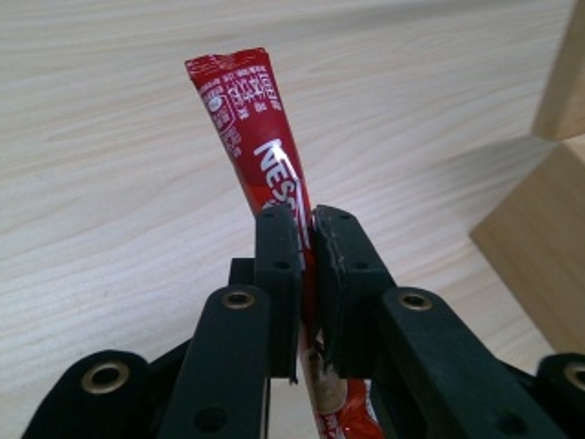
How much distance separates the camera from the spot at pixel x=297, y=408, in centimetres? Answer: ~18 cm
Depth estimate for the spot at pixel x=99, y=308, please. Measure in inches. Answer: ~7 in
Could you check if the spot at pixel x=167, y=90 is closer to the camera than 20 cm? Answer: No
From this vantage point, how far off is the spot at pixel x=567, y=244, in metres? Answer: ~0.18 m
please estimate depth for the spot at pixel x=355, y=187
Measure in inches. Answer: ~9 in
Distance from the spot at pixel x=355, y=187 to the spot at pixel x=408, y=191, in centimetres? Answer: ~3 cm
